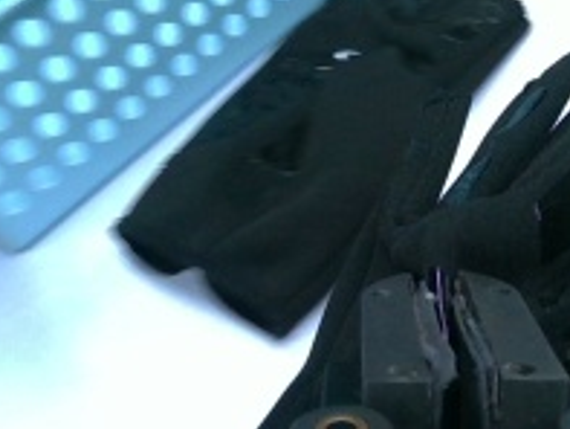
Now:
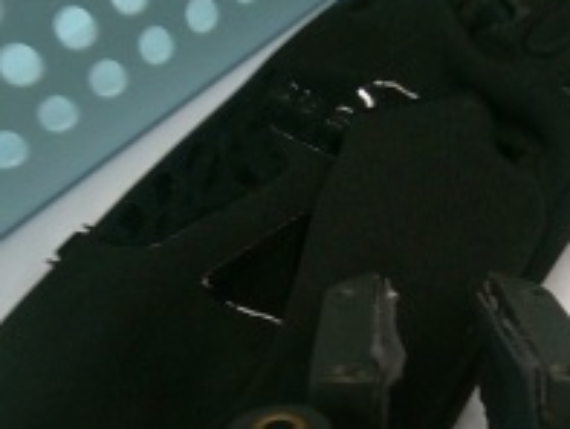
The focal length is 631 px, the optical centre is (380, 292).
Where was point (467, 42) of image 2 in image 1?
[387, 19]
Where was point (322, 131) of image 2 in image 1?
[311, 80]
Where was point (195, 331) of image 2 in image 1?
[250, 177]
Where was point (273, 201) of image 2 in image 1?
[285, 114]
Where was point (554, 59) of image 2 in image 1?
[437, 22]
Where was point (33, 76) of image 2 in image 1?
[145, 62]
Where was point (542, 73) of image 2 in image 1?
[431, 30]
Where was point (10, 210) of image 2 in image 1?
[130, 146]
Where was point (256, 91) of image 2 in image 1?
[268, 64]
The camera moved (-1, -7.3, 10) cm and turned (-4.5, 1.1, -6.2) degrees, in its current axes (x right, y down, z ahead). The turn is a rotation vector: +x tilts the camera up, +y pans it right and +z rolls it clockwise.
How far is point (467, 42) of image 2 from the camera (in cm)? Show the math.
Same point in image 1: (387, 19)
Lens distortion: small
Corrected for the turn = (387, 19) rotated by (4.5, -1.1, 6.2) degrees = (408, -40)
Shift in y = -40 - 42 = -82 px
Pixels from centre = -40 - 292 = -332 px
Depth = (focal length · move down - pixels from centre · move ahead) / shift = (631 · (-7.3) - (-332) · 10) / (-82) = (-4606.3 - (-3320)) / (-82) = -1286.3 / (-82) = 15.7 cm
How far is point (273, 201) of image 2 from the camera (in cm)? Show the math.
Same point in image 1: (285, 114)
Lens distortion: small
Corrected for the turn = (285, 114) rotated by (4.5, -1.1, 6.2) degrees = (293, 48)
Shift in y = 48 - 201 = -153 px
Pixels from centre = 48 - 292 = -244 px
Depth = (focal length · move down - pixels from centre · move ahead) / shift = (631 · (-7.3) - (-244) · 10) / (-153) = (-4606.3 - (-2440)) / (-153) = -2166.3 / (-153) = 14.2 cm
